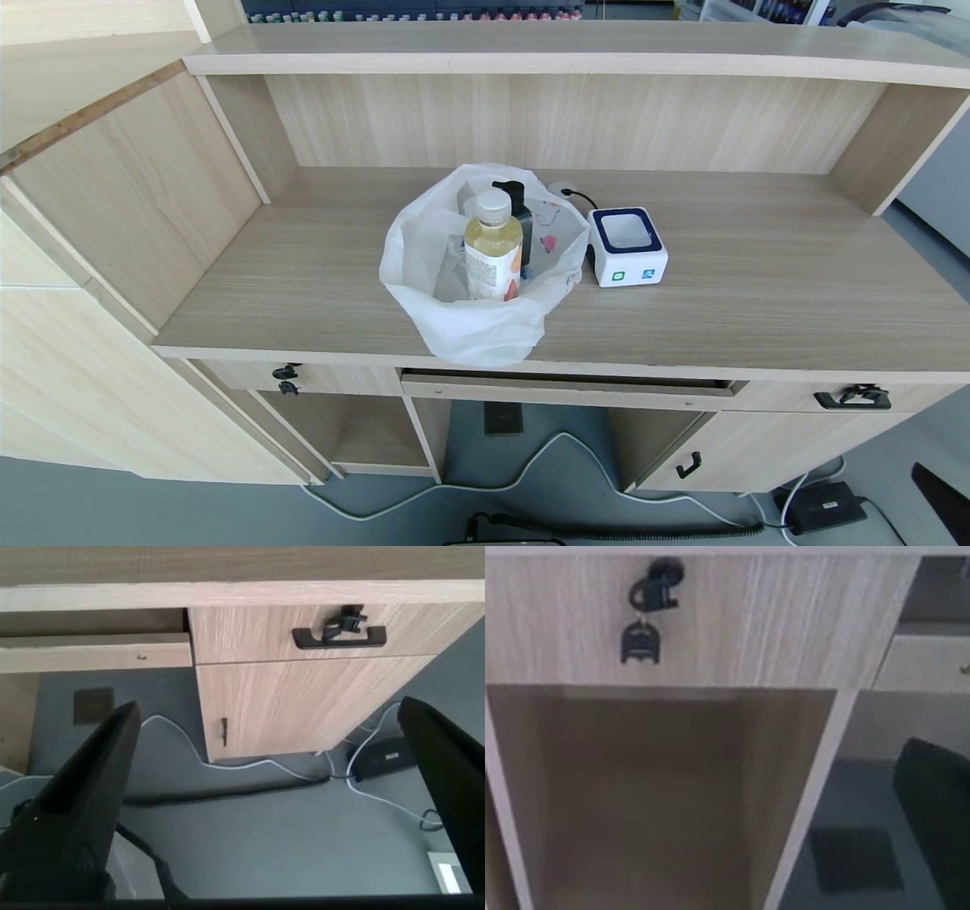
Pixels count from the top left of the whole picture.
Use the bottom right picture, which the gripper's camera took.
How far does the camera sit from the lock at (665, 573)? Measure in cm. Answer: 44.8 centimeters
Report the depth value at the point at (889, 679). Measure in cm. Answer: 55.9 centimeters
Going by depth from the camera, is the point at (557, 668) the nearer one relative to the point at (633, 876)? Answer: Yes
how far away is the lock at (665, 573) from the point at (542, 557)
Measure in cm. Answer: 7.6 centimeters
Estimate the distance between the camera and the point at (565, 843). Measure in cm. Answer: 91.1 centimeters
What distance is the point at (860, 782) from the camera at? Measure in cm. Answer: 121.5 centimeters
